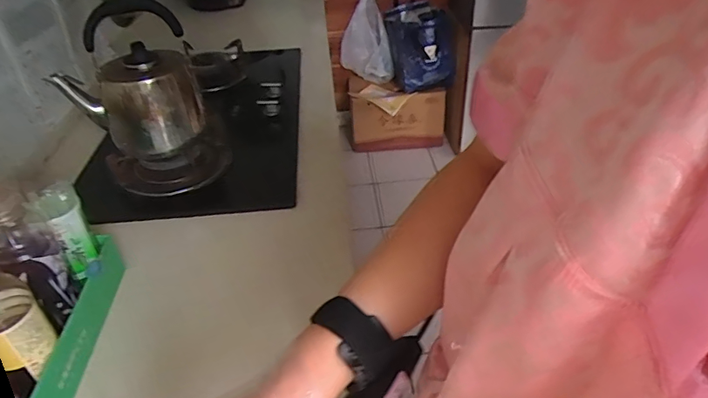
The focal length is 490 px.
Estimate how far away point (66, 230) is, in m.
0.593
